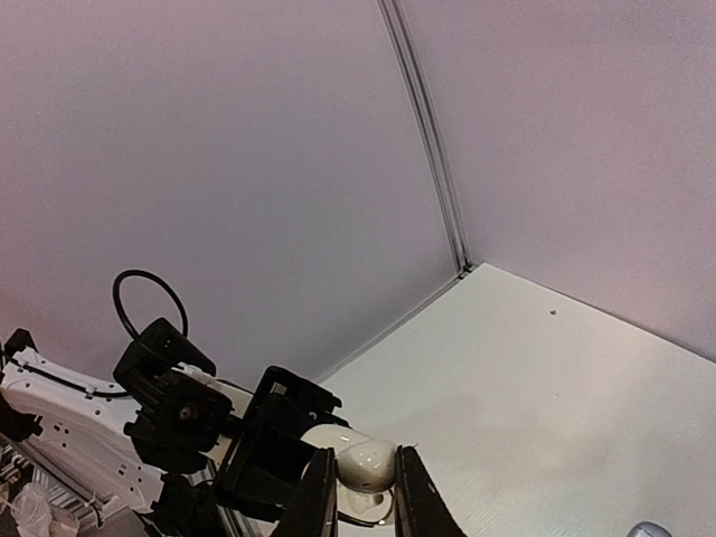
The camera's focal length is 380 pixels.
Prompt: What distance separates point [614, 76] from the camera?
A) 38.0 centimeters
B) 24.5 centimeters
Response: A

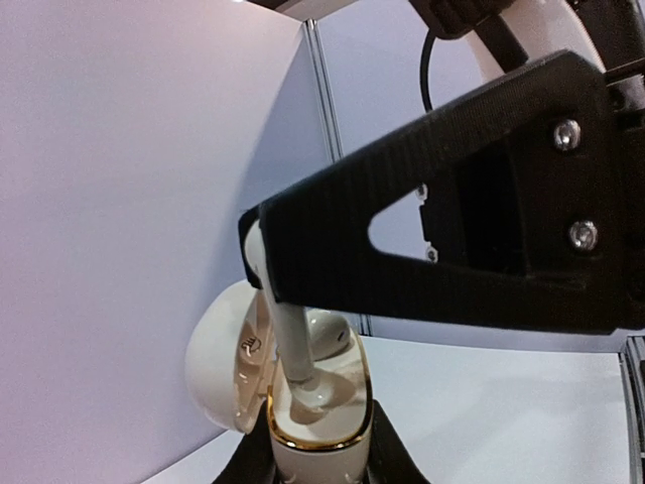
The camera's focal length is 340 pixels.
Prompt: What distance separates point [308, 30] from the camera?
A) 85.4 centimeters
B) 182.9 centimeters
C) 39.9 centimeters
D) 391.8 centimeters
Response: A

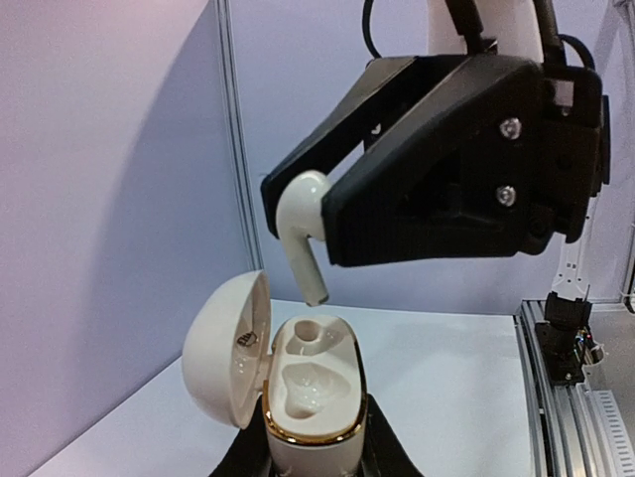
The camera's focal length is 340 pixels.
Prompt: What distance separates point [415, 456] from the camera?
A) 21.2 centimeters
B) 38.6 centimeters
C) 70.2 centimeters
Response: B

